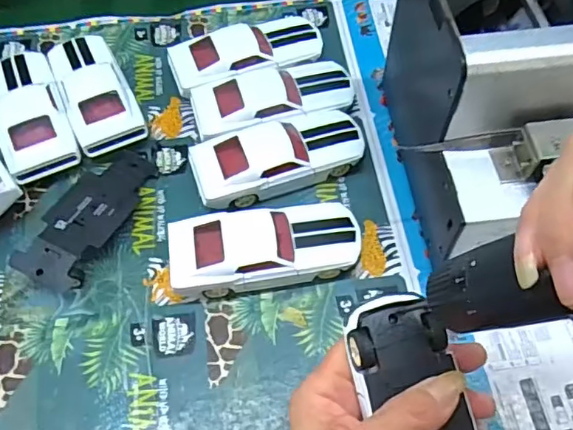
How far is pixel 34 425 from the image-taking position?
1.077ft

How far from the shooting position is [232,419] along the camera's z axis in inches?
12.84

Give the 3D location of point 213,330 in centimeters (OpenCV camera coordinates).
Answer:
(-4.9, 7.8, 35.5)

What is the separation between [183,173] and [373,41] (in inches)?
8.64

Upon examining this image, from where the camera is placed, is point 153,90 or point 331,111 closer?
point 331,111

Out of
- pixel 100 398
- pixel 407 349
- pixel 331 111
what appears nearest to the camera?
pixel 407 349

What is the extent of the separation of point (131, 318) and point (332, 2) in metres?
0.349

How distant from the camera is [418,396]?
255 millimetres

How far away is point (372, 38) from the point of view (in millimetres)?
493

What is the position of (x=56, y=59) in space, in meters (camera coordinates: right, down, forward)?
(-0.197, -0.133, 0.453)

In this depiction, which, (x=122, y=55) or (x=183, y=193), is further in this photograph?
(x=122, y=55)

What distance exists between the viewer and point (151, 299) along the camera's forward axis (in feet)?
1.200

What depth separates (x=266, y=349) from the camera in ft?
1.137

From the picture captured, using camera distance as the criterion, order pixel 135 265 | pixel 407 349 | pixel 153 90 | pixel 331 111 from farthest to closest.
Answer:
pixel 153 90 > pixel 331 111 > pixel 135 265 > pixel 407 349

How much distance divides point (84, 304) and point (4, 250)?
0.076m

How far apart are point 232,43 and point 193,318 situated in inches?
8.95

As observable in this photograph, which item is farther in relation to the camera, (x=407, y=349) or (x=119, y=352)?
(x=119, y=352)

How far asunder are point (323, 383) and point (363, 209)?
0.519 feet

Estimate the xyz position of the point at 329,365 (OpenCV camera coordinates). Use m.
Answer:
(0.023, 0.081, 0.285)

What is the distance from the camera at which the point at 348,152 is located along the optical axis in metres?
0.401

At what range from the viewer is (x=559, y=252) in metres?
0.155

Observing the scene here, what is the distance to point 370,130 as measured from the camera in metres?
0.437

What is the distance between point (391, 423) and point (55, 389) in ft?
0.718
